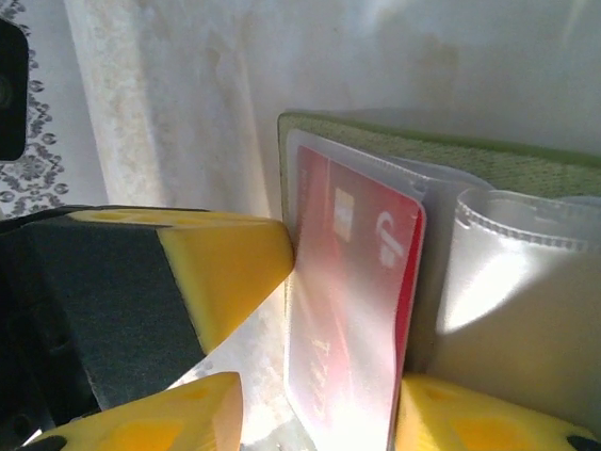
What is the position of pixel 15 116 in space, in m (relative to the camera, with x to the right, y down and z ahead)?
(-0.091, -0.035, 0.137)

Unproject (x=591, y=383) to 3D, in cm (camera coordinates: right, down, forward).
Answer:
(4.7, 2.5, 6.4)

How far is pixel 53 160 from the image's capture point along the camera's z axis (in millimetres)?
506

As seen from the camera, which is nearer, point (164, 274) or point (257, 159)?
point (164, 274)

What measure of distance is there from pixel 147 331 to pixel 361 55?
86mm

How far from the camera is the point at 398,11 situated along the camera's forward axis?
0.276 ft

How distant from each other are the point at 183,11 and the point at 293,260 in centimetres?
12.1

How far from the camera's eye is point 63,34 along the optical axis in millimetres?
495

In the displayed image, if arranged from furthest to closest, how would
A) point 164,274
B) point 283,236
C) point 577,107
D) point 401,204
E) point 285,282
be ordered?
point 285,282 > point 283,236 > point 164,274 > point 401,204 > point 577,107

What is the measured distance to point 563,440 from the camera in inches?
2.36

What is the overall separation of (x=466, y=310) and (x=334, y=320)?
0.131 ft

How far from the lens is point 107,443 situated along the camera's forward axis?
2.53 inches

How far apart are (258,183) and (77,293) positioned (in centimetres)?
7.0

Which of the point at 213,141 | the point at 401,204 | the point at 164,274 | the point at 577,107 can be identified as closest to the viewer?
the point at 577,107

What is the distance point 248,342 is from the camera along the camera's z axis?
197 mm

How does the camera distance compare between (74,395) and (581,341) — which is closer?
(581,341)

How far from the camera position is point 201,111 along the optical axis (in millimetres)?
185

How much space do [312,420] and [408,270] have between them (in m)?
0.080

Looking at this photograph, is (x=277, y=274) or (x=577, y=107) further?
(x=277, y=274)

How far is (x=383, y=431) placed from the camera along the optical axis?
0.323 ft

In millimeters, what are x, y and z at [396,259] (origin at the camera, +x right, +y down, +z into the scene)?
(20, 7, 85)

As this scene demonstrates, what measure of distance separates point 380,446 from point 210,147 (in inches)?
5.36

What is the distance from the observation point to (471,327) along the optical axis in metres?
0.083
